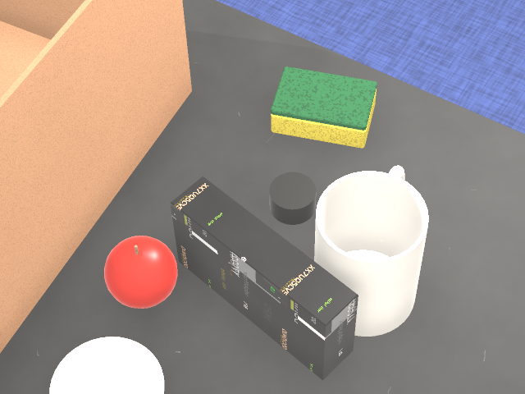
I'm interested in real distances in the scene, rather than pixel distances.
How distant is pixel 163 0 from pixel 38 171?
19.4cm

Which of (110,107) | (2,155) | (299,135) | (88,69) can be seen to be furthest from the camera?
(299,135)

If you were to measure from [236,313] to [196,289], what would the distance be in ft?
0.136

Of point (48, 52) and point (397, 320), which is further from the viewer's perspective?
point (397, 320)

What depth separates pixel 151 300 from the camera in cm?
88.4

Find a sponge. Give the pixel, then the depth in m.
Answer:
[323, 107], 1.000 m

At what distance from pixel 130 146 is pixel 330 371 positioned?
0.272 metres

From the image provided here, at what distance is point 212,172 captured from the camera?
0.998 m

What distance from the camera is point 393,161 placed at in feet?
3.286

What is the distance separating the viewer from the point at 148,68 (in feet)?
3.121

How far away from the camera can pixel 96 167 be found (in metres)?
0.928

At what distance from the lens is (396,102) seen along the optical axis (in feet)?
3.426

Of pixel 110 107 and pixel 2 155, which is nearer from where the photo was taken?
pixel 2 155

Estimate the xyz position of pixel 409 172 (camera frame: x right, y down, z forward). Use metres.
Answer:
(0.134, -0.022, 0.993)

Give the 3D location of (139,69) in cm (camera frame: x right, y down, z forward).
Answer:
(-10.5, -10.9, 93.4)

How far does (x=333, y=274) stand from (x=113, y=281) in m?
0.179

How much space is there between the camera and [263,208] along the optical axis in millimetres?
973

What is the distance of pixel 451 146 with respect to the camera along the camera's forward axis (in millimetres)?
1011

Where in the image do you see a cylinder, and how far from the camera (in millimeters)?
(292, 198), 950 millimeters
